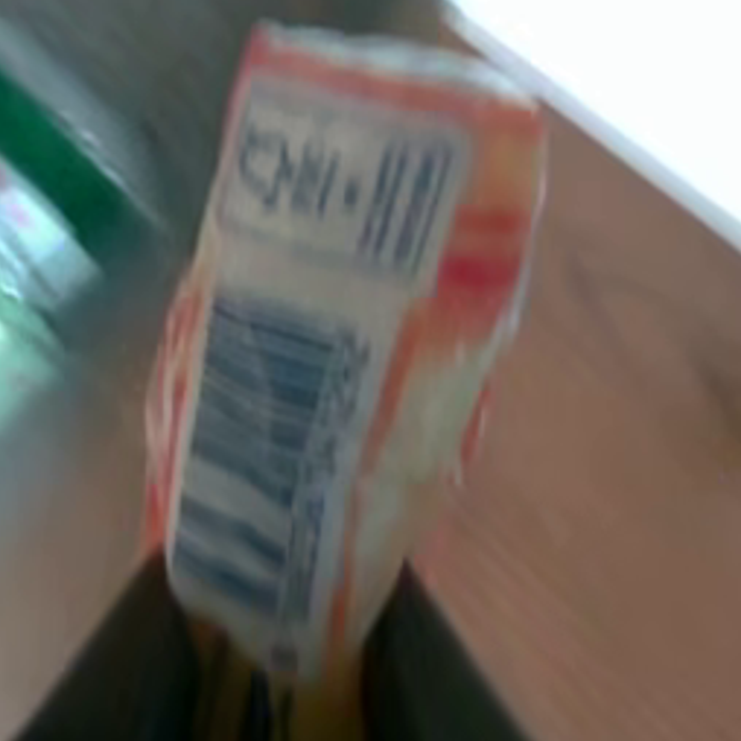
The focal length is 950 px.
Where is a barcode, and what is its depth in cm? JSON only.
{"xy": [287, 360], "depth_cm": 7.7}
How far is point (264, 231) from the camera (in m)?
0.077
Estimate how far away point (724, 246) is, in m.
0.633
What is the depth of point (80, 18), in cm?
52.4
